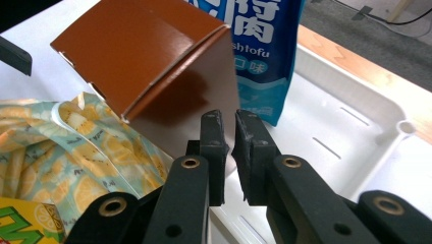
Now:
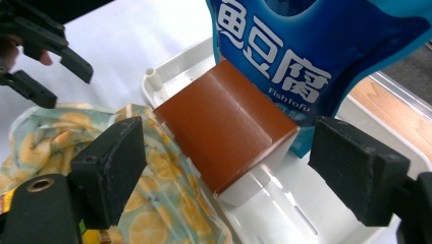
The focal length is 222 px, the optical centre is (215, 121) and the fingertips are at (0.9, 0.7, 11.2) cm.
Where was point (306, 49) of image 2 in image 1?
out of view
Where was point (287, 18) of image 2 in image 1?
out of view
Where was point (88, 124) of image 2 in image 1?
[28, 116]
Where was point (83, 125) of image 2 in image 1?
[25, 120]
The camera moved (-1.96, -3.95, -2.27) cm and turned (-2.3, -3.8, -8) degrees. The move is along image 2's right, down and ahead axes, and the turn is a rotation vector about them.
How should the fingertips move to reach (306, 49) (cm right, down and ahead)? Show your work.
Same point in image 1: out of view, so can't triangulate
Depth by eye ≈ 14.3 cm
Right of the camera = (x − centre x) × depth / focal length = (306 − 215) × 14.3 / 222 = 5.9 cm
Down from the camera = (y − centre y) × depth / focal length = (49 − 121) × 14.3 / 222 = -4.6 cm
From the fingertips = (right, down, depth) − fingertips = (5.9, -4.6, 14.3) − (0.9, 0.7, 11.2) = (5.0, -5.3, 3.1) cm
Is that point where the fingertips would close? no
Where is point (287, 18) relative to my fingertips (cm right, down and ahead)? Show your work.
Same point in image 1: out of view, so can't triangulate
Depth by eye ≈ 14.6 cm
Right of the camera = (x − centre x) × depth / focal length = (287 − 215) × 14.6 / 222 = 4.7 cm
Down from the camera = (y − centre y) × depth / focal length = (18 − 121) × 14.6 / 222 = -6.8 cm
From the fingertips = (right, down, depth) − fingertips = (4.7, -6.8, 14.6) − (0.9, 0.7, 11.2) = (3.8, -7.5, 3.4) cm
Is that point where the fingertips would close? no
